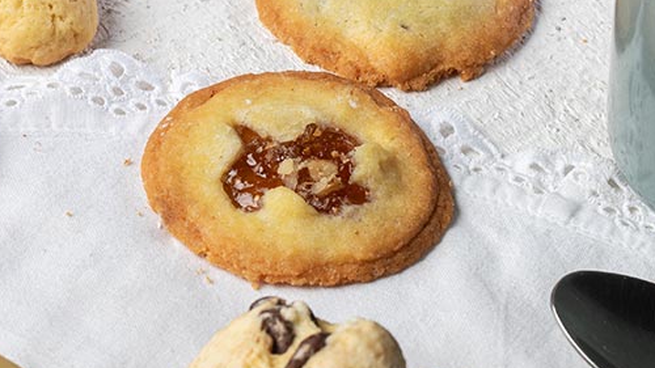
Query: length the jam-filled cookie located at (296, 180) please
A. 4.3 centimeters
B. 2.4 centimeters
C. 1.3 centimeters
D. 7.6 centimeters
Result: D. 7.6 centimeters
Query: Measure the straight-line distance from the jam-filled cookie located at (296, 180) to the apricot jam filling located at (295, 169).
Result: 0.3 centimeters
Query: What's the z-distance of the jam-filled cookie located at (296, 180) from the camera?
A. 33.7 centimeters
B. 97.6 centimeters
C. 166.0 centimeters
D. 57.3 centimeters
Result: D. 57.3 centimeters
